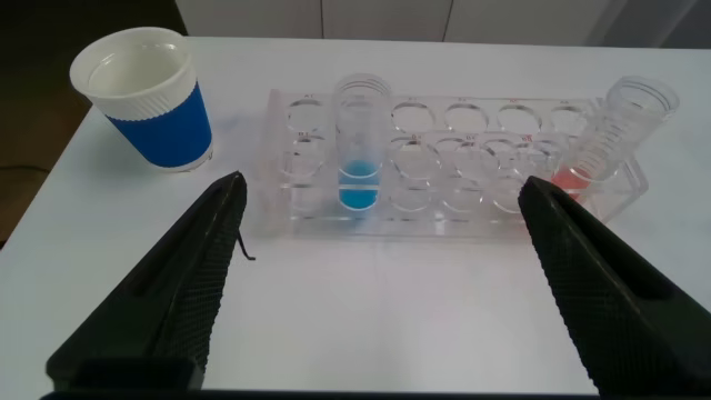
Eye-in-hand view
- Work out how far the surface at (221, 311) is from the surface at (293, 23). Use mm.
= 1050
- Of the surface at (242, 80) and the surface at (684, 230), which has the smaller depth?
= surface at (684, 230)
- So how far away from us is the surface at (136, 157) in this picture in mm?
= 310
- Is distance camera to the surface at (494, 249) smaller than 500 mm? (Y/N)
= Y
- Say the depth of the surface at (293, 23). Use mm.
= 1091
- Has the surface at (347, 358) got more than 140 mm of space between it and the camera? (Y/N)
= Y
